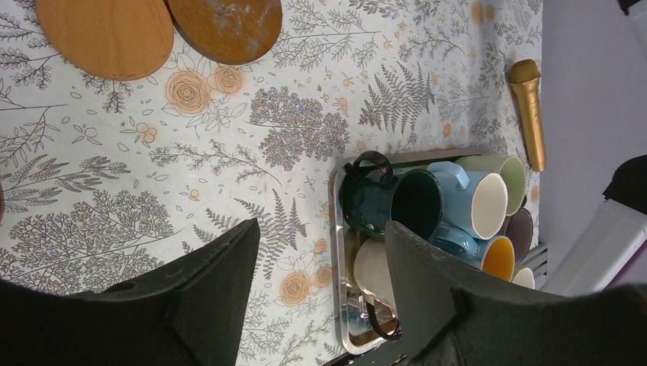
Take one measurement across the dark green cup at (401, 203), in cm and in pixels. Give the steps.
True size ≈ 12.3 cm
Edges: (343, 182), (441, 218)
Size in pixels = √((441 − 343)² + (218 − 182)²) = 104 px
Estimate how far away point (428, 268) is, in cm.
8.9
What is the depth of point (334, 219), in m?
0.40
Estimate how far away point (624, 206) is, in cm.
40.1
